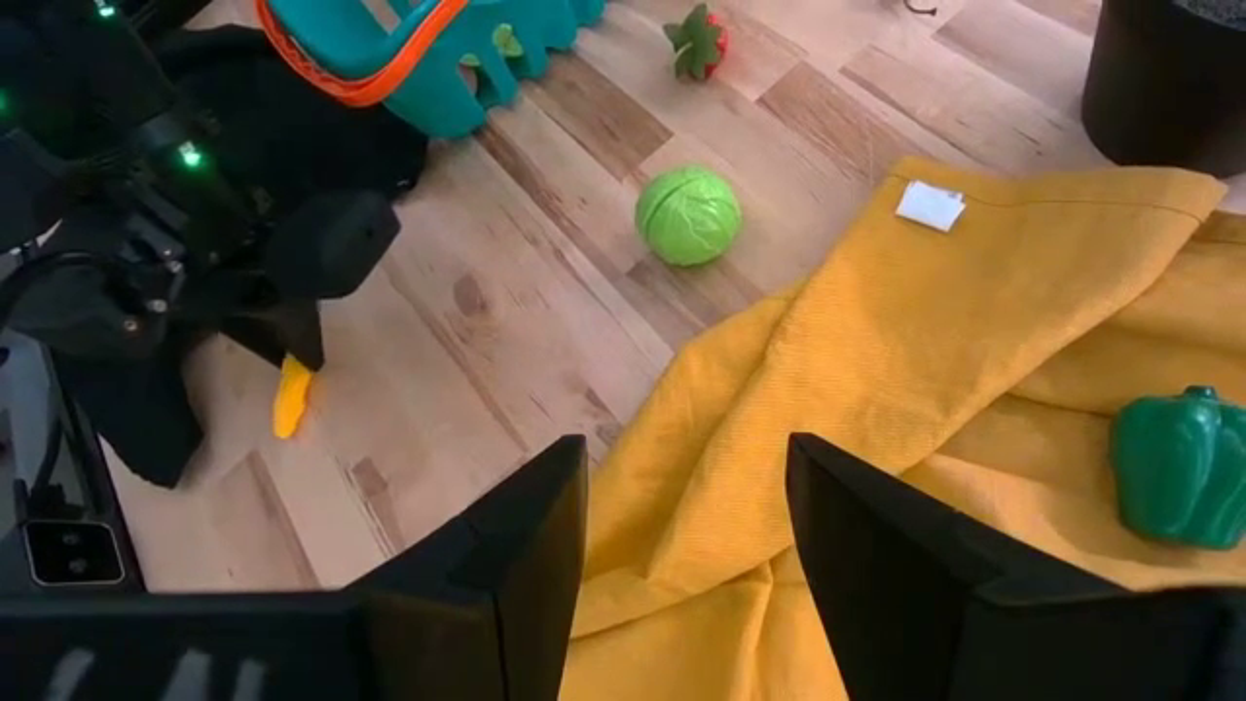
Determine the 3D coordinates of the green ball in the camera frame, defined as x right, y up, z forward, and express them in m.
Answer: (0.024, 0.069, 0.303)
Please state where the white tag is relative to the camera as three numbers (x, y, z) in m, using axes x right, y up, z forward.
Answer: (0.137, 0.068, 0.292)
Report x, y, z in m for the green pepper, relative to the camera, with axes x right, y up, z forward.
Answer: (0.189, -0.029, 0.218)
